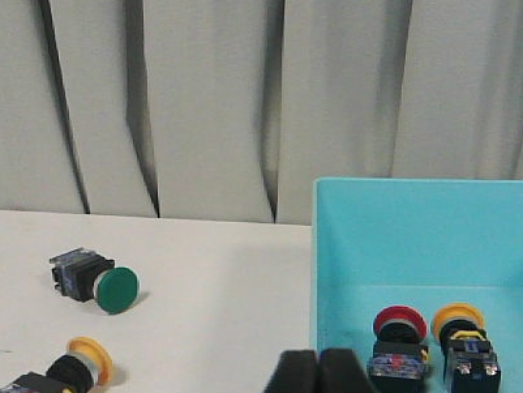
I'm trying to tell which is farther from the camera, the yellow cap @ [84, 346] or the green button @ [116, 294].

green button

